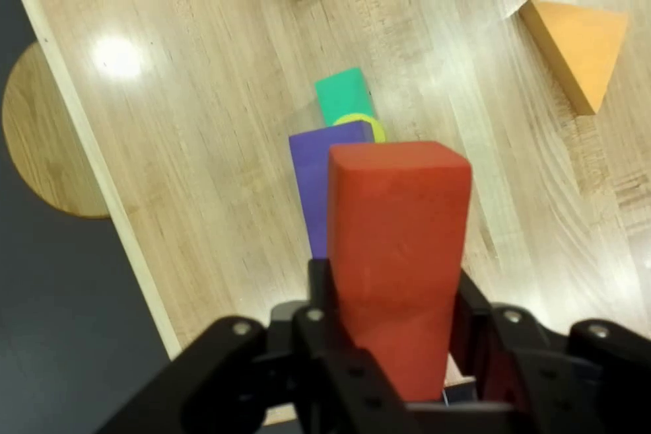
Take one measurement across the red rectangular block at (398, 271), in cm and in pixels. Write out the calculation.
Actual size ≈ 3.6 cm
Edges: (332, 270), (459, 272)
Size in the image = √((459 − 332)² + (272 − 270)²) = 127 px
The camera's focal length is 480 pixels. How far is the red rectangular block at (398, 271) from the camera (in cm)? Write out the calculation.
Distance from the camera = focal length × actual size / size in the image = 480 × 3.6 / 127 = 13.6 cm
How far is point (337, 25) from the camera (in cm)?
43.7
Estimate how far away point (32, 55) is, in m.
0.860
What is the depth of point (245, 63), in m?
0.462
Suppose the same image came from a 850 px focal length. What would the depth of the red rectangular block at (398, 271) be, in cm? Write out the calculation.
Distance from the camera = focal length × actual size / size in the image = 850 × 3.6 / 127 = 24.1 cm
